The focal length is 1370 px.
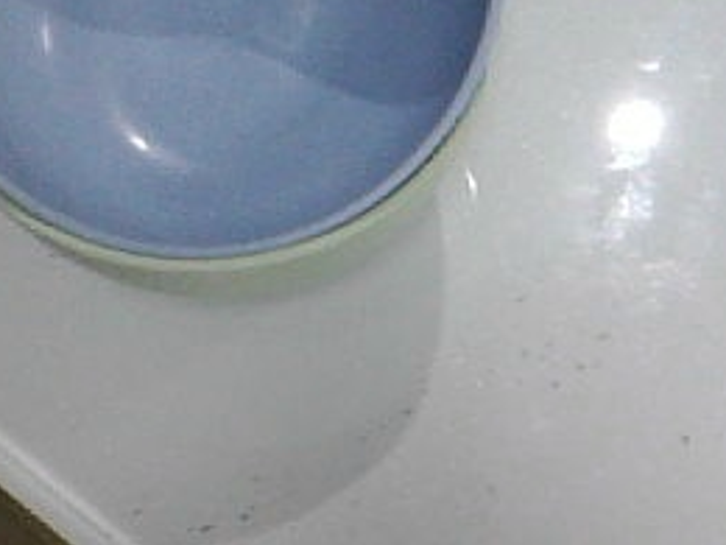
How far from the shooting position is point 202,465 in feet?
1.12

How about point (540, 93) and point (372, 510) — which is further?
point (540, 93)

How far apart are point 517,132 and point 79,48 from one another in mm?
118

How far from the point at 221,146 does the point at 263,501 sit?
92 millimetres

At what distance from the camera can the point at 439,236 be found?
14.42 inches

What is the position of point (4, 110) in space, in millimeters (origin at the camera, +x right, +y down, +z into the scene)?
(-86, -38, 337)

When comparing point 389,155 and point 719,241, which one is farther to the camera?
point 719,241

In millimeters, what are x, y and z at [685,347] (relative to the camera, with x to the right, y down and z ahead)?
(83, 19, 349)

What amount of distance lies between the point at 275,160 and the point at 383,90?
1.30 inches

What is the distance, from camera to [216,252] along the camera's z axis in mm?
297

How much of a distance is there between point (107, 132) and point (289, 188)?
0.05 metres

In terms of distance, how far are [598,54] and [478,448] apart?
0.12 metres

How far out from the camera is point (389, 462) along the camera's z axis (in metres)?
0.34

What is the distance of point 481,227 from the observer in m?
0.37

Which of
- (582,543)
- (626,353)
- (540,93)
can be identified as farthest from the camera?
(540,93)

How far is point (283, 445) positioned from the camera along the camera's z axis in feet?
1.12

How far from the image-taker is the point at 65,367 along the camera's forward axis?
353mm

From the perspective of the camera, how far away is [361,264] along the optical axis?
1.191 ft

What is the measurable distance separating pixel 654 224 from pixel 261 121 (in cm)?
10.7

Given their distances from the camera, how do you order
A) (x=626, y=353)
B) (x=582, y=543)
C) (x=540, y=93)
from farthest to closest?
1. (x=540, y=93)
2. (x=626, y=353)
3. (x=582, y=543)

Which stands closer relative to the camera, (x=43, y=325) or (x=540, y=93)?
(x=43, y=325)

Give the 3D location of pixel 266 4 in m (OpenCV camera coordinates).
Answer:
(-0.025, -0.070, 0.368)

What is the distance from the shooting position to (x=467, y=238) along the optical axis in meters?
0.37
